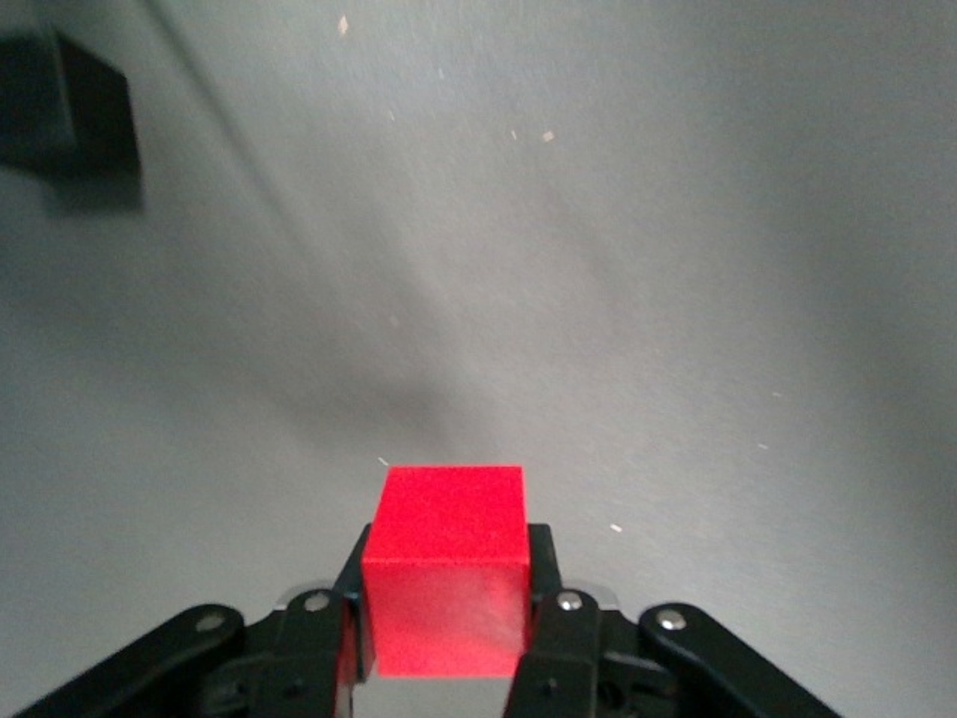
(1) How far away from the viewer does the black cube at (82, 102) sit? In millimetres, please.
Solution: 191 millimetres
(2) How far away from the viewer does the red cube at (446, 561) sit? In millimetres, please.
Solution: 116 millimetres
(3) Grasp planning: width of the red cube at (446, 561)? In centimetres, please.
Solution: 3.5 centimetres
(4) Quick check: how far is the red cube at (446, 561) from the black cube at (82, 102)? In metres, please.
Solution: 0.193 metres
